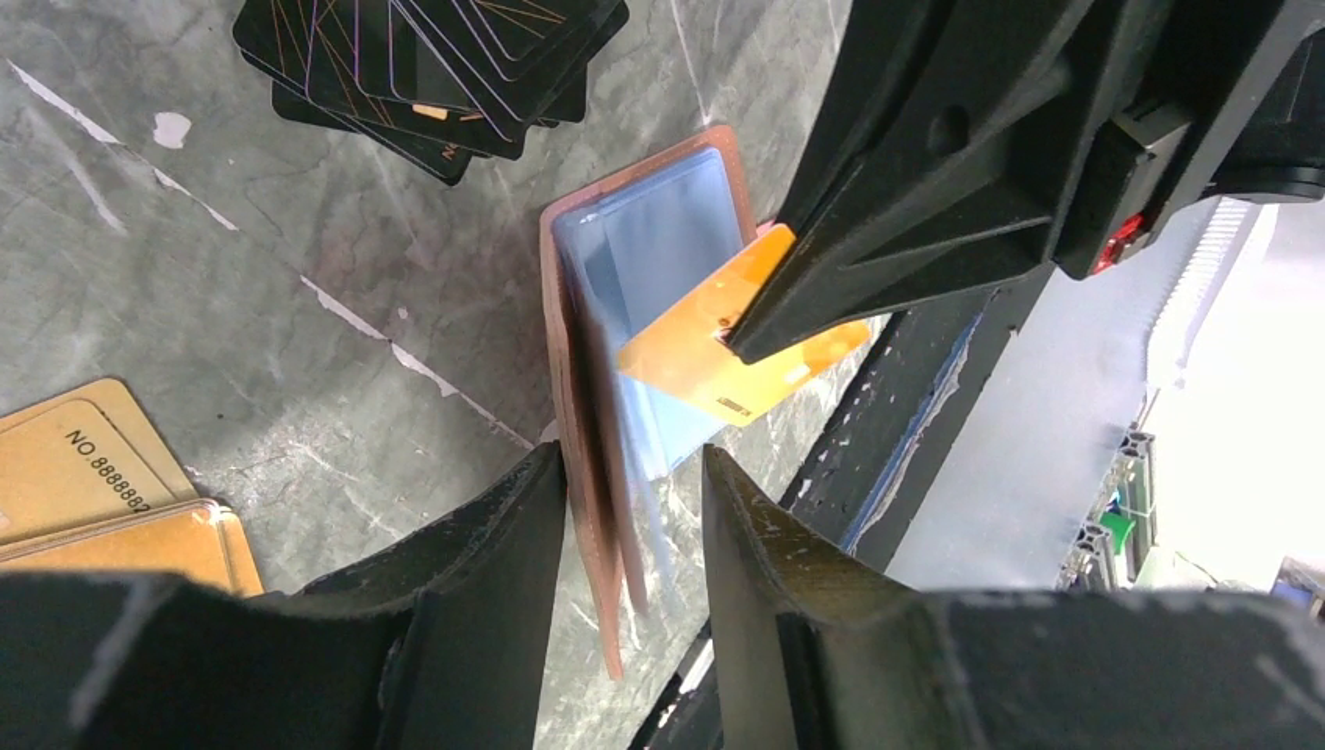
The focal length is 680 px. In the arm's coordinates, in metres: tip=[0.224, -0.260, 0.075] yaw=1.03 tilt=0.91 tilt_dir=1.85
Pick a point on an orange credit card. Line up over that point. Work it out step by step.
Orange credit card: at (703, 366)
Spot straight below the gripper: (491, 391)
Offset right in the image ≈ 0.040 m
Offset up in the image ≈ 0.010 m
Image right, in the arm's axes = (cos(yaw), sin(yaw)) = (cos(1.03), sin(1.03)) = (0.515, 0.857)
Image up, in the arm's axes = (-sin(yaw), cos(yaw)) = (-0.857, 0.515)
Move = offset right · image right + offset up · image up = 0.040 · (0.515, 0.857) + 0.010 · (-0.857, 0.515) = (0.012, 0.039) m
Target = tip + move = (0.224, -0.260) + (0.012, 0.039) = (0.236, -0.221) m
Length of the move = √(0.012² + 0.039²) = 0.041 m
Lined up already (within 0.02 m)? 0.041 ≥ 0.02, so no
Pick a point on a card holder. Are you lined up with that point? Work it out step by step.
Card holder: at (657, 250)
Spot straight below the gripper: (491, 391)
Offset right in the image ≈ 0.056 m
Offset up in the image ≈ 0.038 m
Image right, in the arm's axes = (cos(yaw), sin(yaw)) = (cos(1.03), sin(1.03)) = (0.515, 0.857)
Image up, in the arm's axes = (-sin(yaw), cos(yaw)) = (-0.857, 0.515)
Move = offset right · image right + offset up · image up = 0.056 · (0.515, 0.857) + 0.038 · (-0.857, 0.515) = (-0.004, 0.068) m
Target = tip + move = (0.224, -0.260) + (-0.004, 0.068) = (0.220, -0.192) m
Length of the move = √((-0.004)² + 0.068²) = 0.068 m
Lined up (within 0.02 m)? 0.068 ≥ 0.02, so no
